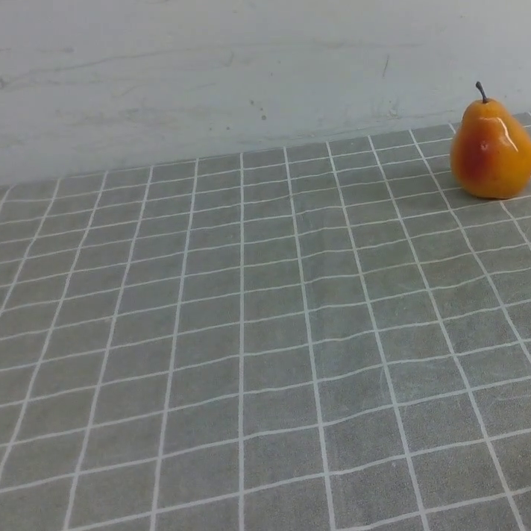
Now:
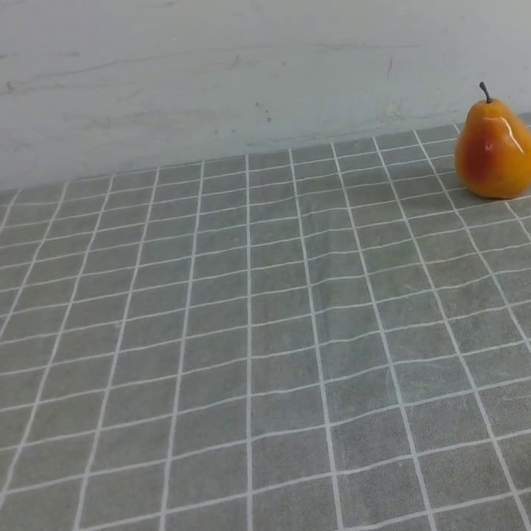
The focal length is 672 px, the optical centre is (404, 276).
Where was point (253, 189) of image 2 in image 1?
[248, 188]
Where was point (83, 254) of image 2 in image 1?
[74, 251]
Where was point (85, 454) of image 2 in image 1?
[75, 452]
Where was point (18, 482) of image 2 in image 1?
[7, 482]
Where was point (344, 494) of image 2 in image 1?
[336, 495]
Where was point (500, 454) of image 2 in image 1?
[493, 454]
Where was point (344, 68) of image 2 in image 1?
[340, 66]
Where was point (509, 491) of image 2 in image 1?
[503, 492]
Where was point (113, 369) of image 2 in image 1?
[104, 366]
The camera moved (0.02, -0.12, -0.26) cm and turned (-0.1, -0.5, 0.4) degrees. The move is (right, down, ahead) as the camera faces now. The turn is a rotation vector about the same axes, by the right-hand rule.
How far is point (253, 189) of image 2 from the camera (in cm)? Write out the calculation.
In image 1: (248, 188)
Lens distortion: small
Corrected for the turn = (248, 188) rotated by (0.1, 0.5, -0.4) degrees = (254, 188)
Parallax in x = 254 - 253 = 1 px, too small to triangulate
Depth by eye ~ 70.6 cm
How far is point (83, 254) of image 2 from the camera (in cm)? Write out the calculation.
In image 1: (74, 251)
Lens distortion: small
Corrected for the turn = (74, 251) rotated by (0.1, 0.5, -0.4) degrees = (81, 252)
Parallax in x = 81 - 83 = -2 px, too small to triangulate
Depth by eye ~ 62.0 cm
